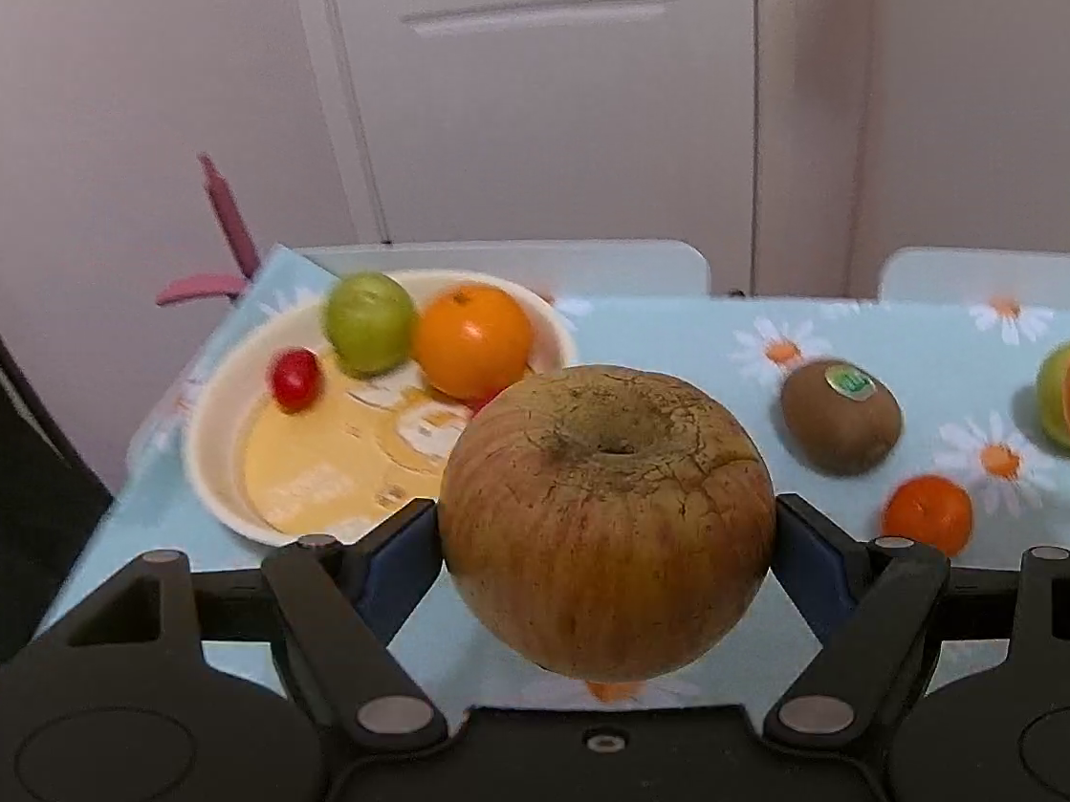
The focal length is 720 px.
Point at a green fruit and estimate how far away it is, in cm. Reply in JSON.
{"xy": [368, 313], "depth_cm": 36.1}
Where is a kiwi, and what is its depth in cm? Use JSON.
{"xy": [841, 417], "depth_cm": 29.8}
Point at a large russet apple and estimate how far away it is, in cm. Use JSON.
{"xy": [607, 503], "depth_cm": 12.0}
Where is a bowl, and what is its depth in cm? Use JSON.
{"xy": [405, 434], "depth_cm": 34.8}
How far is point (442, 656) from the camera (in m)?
0.25
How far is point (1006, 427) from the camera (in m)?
0.33
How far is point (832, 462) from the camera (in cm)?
30.3
